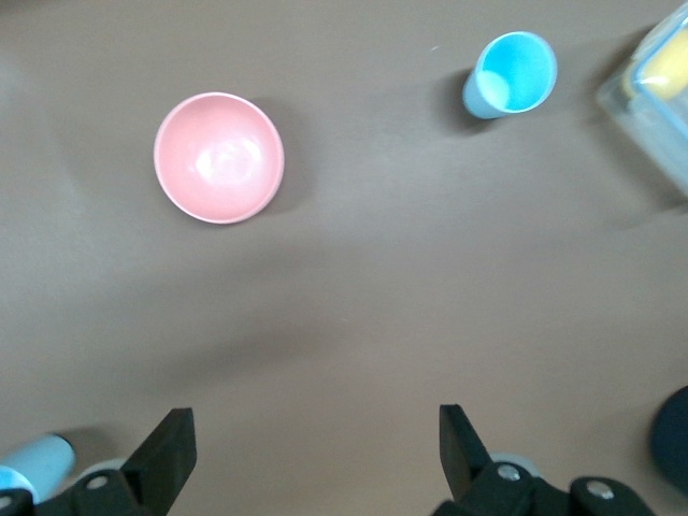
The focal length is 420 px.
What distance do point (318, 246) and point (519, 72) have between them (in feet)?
0.973

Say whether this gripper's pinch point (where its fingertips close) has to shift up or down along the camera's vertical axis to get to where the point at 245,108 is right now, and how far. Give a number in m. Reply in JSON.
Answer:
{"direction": "up", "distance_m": 0.220}

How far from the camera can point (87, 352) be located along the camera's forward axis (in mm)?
516

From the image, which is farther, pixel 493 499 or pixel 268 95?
pixel 268 95

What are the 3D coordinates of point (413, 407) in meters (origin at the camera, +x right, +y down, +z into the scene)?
(0.086, 0.190, 0.533)

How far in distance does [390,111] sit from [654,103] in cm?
26.7

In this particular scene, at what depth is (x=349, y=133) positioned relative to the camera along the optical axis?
1.599 ft

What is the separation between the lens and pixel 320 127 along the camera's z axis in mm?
486

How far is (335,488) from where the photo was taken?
0.547 metres

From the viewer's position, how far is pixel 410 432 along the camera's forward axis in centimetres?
53.8

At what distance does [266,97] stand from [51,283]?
346mm

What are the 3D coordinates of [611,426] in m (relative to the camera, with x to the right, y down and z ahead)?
(0.348, 0.219, 0.541)

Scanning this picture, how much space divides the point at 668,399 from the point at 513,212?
32.4 centimetres

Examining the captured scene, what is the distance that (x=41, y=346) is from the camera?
20.26 inches

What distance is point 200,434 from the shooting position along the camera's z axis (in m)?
0.533

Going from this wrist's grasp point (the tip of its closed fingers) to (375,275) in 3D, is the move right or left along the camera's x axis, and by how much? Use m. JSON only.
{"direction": "right", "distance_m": 0.046}

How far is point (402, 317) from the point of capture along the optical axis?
0.517 metres

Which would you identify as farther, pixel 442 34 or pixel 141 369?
pixel 141 369

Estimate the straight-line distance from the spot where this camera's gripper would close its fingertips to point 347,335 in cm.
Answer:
35.7

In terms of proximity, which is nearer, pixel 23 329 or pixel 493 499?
pixel 493 499

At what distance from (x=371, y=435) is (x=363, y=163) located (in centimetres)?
34.5

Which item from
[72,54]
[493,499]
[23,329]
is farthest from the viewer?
[23,329]

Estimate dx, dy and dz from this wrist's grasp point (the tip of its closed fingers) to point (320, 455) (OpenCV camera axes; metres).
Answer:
(-0.023, 0.195, 0.376)

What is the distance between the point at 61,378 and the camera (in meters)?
0.520

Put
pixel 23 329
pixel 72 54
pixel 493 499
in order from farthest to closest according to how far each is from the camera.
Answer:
pixel 23 329 > pixel 72 54 > pixel 493 499

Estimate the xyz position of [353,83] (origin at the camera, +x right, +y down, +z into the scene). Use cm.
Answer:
(0.8, -20.4, 48.0)

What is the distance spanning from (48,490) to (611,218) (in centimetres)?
73.4
